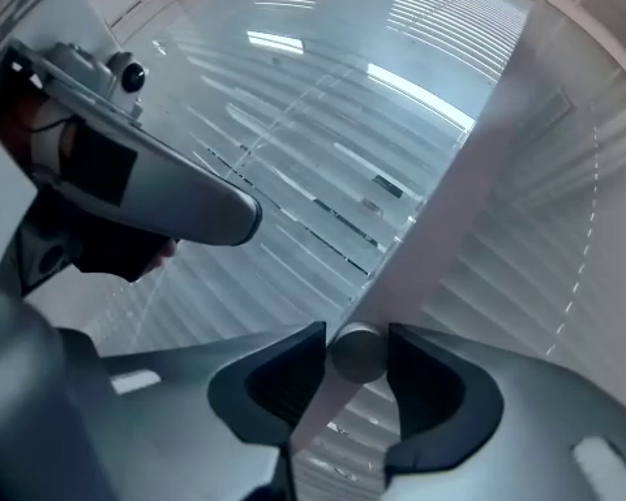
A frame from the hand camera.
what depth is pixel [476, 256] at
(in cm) 12.6
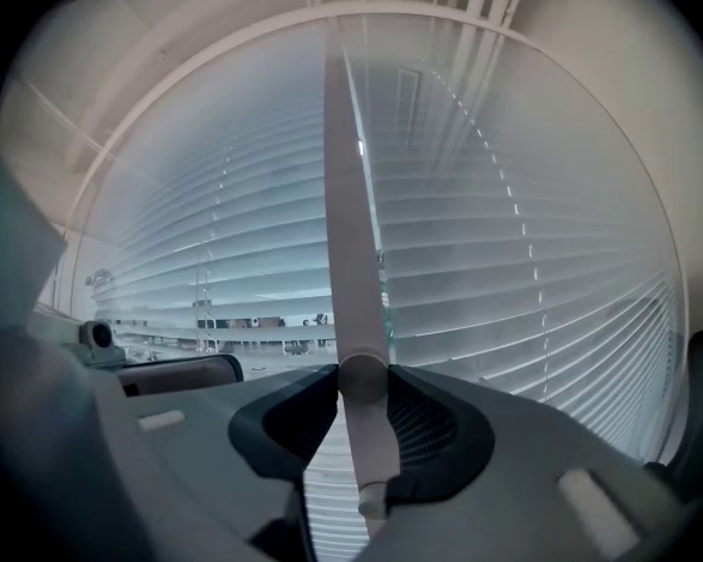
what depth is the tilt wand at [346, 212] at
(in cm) 11.5
